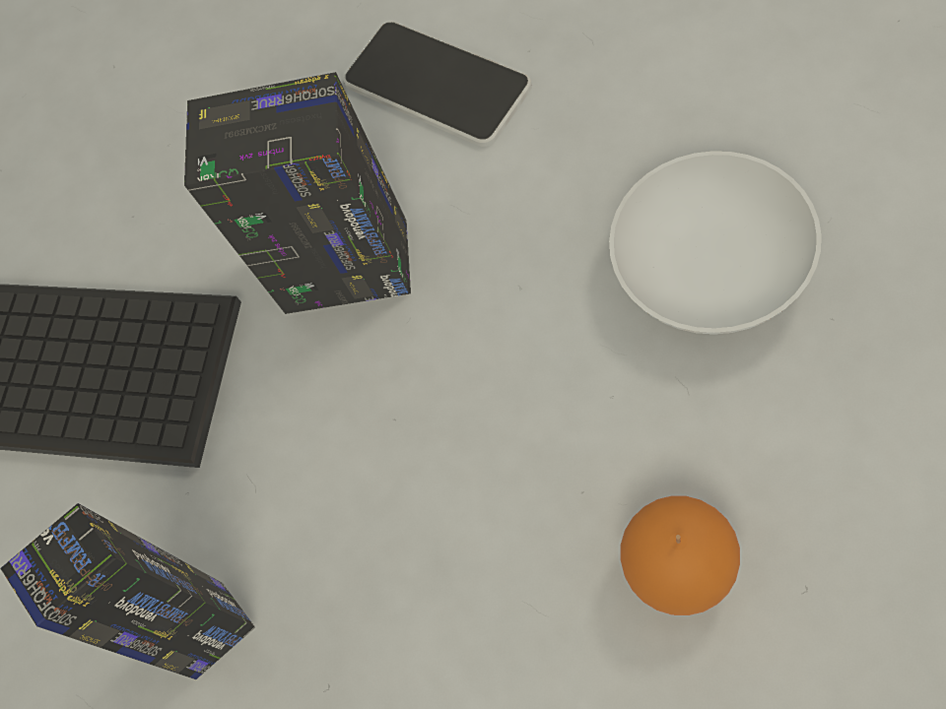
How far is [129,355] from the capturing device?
80.7 centimetres

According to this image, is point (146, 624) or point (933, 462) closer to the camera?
point (146, 624)

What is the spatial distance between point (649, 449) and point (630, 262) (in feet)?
0.427

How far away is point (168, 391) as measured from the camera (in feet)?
2.589

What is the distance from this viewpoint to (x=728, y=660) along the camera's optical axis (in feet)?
2.166

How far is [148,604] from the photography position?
1.988ft

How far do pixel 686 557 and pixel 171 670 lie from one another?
32.1cm

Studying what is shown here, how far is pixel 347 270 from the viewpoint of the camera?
76.4 cm

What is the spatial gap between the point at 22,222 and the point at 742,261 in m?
0.570

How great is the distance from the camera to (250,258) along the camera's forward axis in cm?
74.0

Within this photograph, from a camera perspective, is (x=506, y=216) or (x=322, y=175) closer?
(x=322, y=175)

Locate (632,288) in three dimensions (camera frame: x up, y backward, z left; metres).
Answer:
(0.045, -0.741, -0.107)

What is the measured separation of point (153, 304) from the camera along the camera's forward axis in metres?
0.822

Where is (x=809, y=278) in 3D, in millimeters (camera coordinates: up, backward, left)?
(49, -707, -215)

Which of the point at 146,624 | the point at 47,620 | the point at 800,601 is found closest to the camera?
the point at 47,620

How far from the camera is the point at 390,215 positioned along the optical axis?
2.532ft

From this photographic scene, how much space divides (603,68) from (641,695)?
465mm
